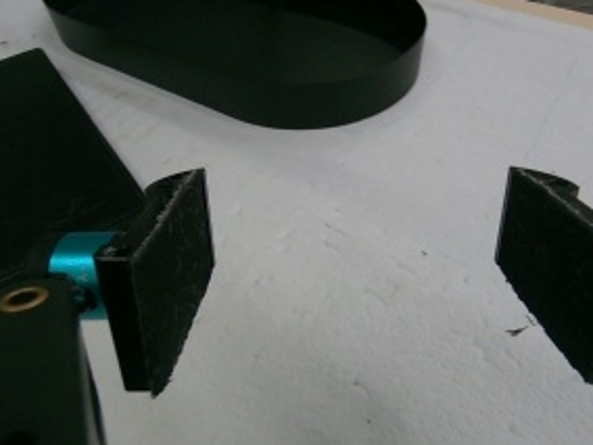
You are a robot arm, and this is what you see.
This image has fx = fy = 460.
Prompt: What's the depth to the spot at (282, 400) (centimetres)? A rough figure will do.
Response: 16

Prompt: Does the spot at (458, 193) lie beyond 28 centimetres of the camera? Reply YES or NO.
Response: NO

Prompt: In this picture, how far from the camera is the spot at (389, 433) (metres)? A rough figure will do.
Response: 0.15

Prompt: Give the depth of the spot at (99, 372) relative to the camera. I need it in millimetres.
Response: 169

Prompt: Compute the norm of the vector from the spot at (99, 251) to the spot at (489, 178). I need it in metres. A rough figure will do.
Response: 0.20

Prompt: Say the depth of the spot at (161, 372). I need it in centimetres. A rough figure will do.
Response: 8

